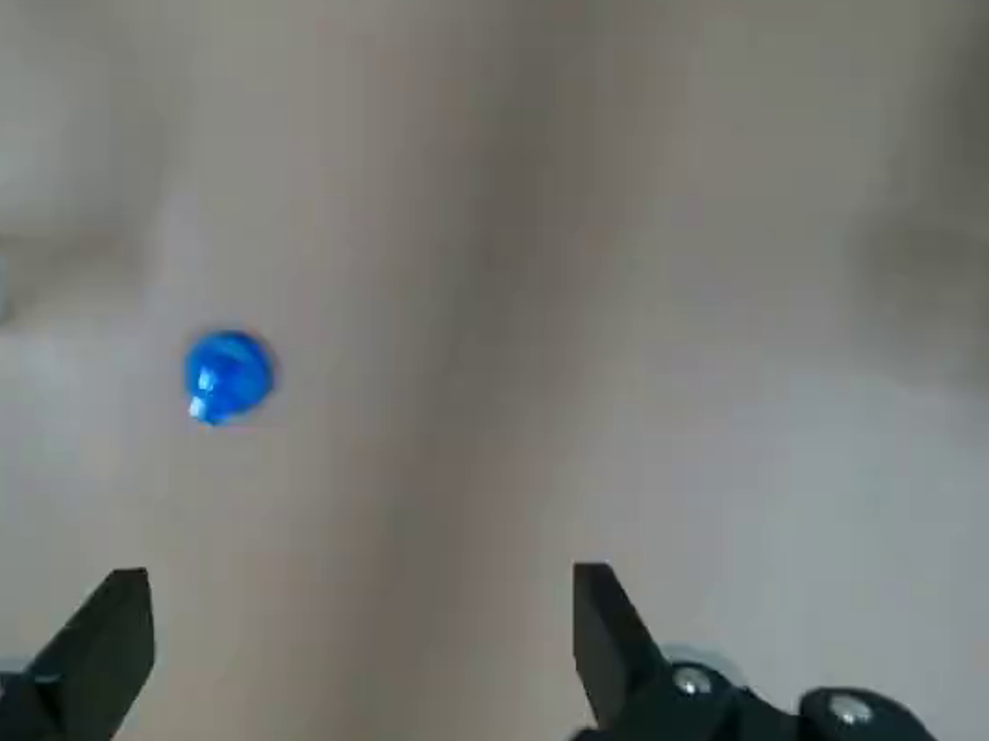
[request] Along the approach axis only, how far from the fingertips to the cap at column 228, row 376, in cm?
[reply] The cap at column 228, row 376 is 38.1cm ahead.
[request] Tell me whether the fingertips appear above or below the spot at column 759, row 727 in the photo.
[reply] The fingertips appear above the spot at column 759, row 727 in the photo.
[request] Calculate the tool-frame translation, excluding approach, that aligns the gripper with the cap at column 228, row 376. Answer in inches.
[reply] You'd move 5.0in to the left and 1.3in down.
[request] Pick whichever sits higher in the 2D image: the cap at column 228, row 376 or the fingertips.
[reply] In the 2D image, the cap at column 228, row 376 appears higher than the fingertips.
